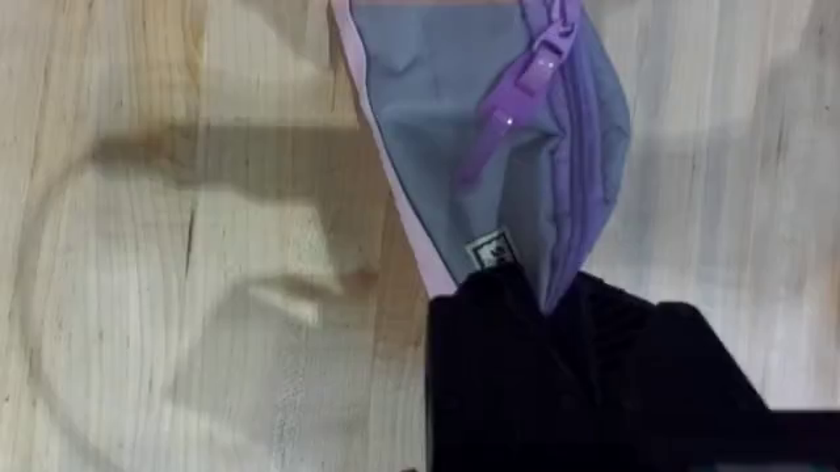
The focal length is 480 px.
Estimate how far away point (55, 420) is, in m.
0.21
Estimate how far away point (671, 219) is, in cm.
28.3
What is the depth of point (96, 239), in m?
0.22
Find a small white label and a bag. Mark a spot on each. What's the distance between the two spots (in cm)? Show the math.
Small white label: pixel (491, 249), depth ≈ 19.3 cm
Bag: pixel (494, 104), depth ≈ 17.8 cm
Gap across the image ≈ 5.4 cm
Depth gap = 19.3 - 17.8 = 1.5 cm
Total distance = √(gap across the image² + depth gap²) = √(5.4² + 1.5²) = 5.6 cm
